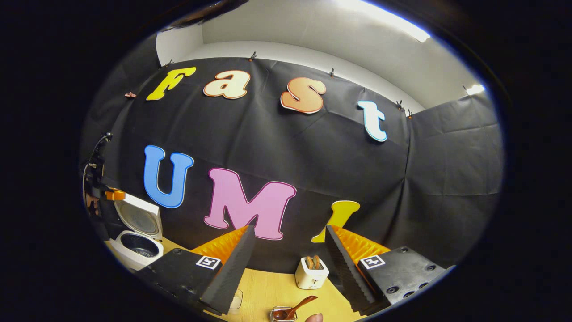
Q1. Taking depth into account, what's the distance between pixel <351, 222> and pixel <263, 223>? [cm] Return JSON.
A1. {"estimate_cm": 43.4}

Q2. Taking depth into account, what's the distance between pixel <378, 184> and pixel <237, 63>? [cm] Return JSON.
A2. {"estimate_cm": 114.6}

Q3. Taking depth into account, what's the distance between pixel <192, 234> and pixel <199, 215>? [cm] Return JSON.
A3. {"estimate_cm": 17.3}

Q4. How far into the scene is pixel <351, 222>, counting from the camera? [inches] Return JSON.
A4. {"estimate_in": 24.5}

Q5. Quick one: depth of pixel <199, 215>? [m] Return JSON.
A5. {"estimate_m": 0.519}

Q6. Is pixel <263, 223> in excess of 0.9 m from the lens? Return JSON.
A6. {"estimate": false}

